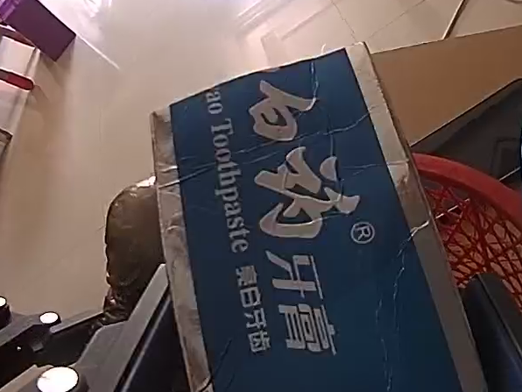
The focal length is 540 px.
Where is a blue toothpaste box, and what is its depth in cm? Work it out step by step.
Location: (313, 261)
Opposite edges: (176, 310), (434, 227)
Size in pixels = √((434 - 176)² + (310 - 227)²) = 271 px
Real size ≈ 5.3 cm
Distance = focal length · real size / size in pixels = 540 · 5.3 / 271 = 10.6 cm
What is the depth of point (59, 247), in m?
1.38
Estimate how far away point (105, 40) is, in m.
1.89
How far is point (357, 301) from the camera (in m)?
0.10
